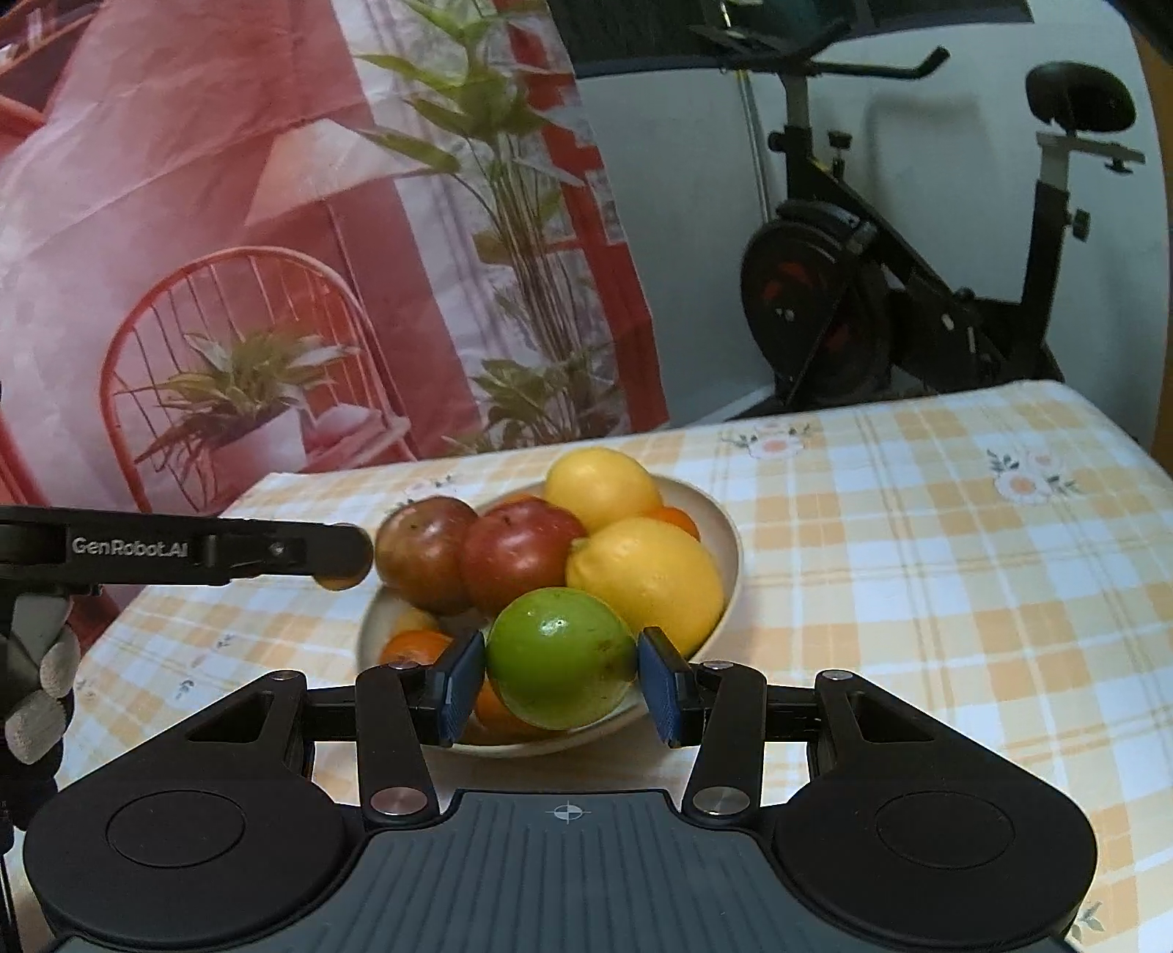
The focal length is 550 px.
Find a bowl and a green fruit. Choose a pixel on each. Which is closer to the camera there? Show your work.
Bowl: at (726, 542), depth ≈ 24.8 cm
Green fruit: at (561, 656), depth ≈ 13.3 cm
Depths: 13.3 < 24.8
Answer: green fruit
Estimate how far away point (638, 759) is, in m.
0.191
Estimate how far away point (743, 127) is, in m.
1.202
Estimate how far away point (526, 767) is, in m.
0.202
